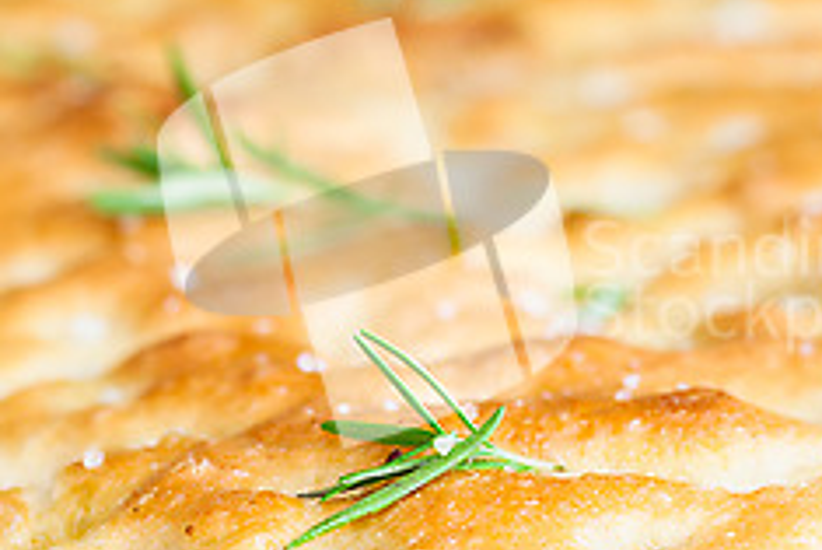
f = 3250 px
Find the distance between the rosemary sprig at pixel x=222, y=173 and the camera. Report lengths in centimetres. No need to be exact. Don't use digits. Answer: forty-seven centimetres
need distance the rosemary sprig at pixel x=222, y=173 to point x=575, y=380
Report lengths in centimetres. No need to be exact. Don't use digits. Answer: seven centimetres
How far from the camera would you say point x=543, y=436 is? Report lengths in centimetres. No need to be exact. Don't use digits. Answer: forty-two centimetres
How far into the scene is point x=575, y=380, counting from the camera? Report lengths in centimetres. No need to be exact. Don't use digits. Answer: forty-three centimetres
